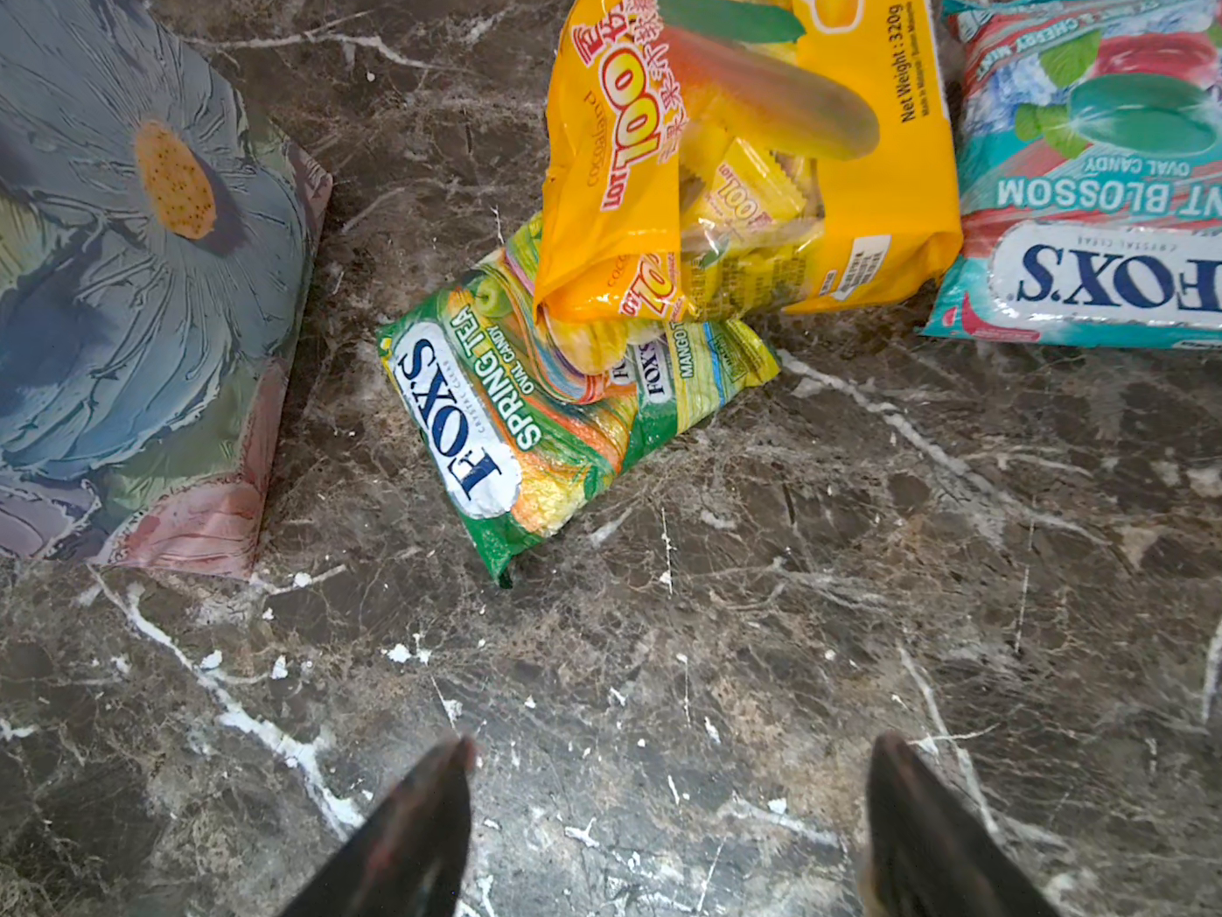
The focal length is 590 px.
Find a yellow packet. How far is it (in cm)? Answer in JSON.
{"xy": [700, 57], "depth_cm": 21.1}
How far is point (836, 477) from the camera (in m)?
0.252
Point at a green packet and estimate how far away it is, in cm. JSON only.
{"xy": [537, 432], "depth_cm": 24.5}
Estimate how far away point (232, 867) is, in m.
0.269
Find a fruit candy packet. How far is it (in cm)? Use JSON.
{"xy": [1126, 126], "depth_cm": 21.8}
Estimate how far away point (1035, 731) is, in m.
0.222
